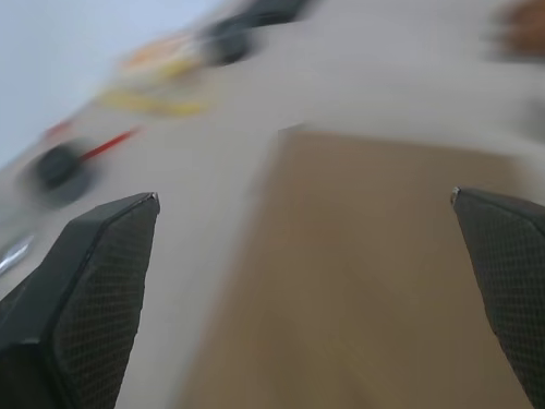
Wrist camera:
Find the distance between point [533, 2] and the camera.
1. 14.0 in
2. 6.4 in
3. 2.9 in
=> 1
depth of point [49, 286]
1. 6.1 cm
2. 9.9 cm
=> 1
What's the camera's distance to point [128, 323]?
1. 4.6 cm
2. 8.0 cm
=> 2
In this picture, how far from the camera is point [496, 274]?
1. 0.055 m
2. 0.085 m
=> 2
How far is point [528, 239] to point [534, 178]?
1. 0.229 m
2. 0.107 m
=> 1
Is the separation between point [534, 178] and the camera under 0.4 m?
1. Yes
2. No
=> 1
